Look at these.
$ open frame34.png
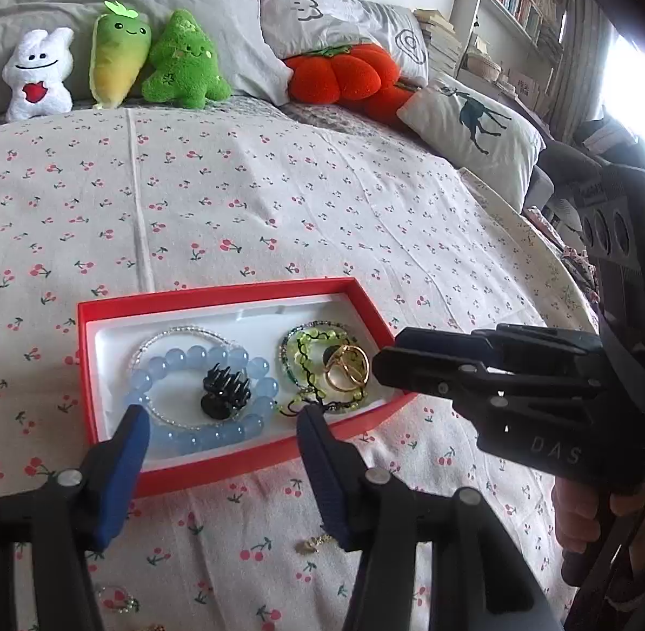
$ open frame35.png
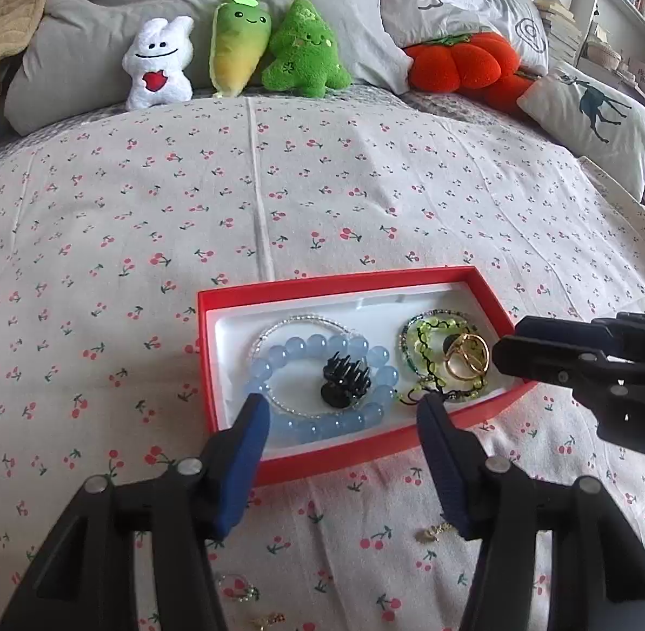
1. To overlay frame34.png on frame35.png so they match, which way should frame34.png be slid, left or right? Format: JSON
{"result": "right"}
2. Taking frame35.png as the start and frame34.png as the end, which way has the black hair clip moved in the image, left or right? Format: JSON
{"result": "left"}
